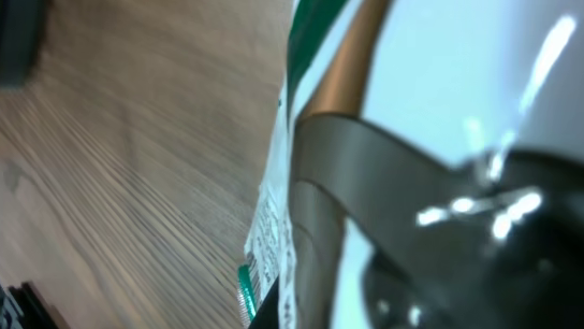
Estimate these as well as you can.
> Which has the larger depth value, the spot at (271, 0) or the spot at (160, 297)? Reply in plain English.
Measured from the camera, the farther of the spot at (271, 0) and the spot at (160, 297) is the spot at (160, 297).
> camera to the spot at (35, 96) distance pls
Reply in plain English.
The spot at (35, 96) sits 15.6 inches from the camera.
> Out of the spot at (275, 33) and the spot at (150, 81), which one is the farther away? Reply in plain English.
Of the spot at (275, 33) and the spot at (150, 81), the camera is farther from the spot at (150, 81).
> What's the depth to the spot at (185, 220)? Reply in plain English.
Along the camera's viewing axis, the spot at (185, 220) is 10.6 inches out.
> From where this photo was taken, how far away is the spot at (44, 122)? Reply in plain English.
The spot at (44, 122) has a depth from the camera of 15.3 inches.
